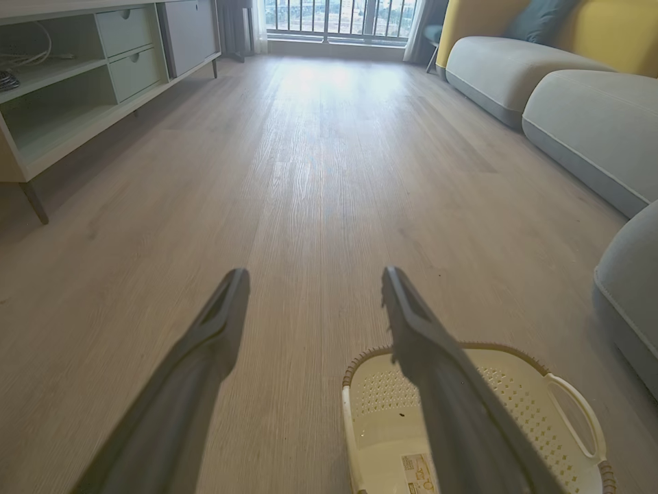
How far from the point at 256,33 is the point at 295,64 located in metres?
0.562

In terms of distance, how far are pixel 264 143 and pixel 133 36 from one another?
2.140 ft

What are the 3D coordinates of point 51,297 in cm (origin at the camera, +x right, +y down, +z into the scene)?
(-63.0, 11.5, 73.7)

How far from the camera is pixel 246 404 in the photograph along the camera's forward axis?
57.7 cm

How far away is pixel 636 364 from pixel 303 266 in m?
0.704

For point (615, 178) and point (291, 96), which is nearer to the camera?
point (615, 178)

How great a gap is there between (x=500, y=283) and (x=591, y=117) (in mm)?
888

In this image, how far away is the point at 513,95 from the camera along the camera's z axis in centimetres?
171.4

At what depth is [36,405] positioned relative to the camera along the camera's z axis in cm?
55.3

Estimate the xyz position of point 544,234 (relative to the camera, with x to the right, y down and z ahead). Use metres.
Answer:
(0.662, -0.037, 1.027)

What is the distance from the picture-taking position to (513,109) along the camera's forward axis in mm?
1735

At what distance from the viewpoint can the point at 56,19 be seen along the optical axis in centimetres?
102.1

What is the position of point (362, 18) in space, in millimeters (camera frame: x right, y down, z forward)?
(353, -2412, 3425)

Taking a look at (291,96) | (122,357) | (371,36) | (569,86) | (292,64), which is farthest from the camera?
(371,36)

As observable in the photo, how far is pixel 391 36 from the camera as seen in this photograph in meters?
3.528

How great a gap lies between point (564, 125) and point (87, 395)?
177.4 cm

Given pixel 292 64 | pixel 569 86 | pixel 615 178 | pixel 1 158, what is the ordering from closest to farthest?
pixel 1 158 < pixel 615 178 < pixel 569 86 < pixel 292 64

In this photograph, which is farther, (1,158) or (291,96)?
(291,96)

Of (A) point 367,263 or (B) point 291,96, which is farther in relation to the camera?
(B) point 291,96

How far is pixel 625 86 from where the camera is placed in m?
1.227

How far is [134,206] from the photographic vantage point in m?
1.041

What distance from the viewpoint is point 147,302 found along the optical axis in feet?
2.443

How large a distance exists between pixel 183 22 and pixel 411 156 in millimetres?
1359
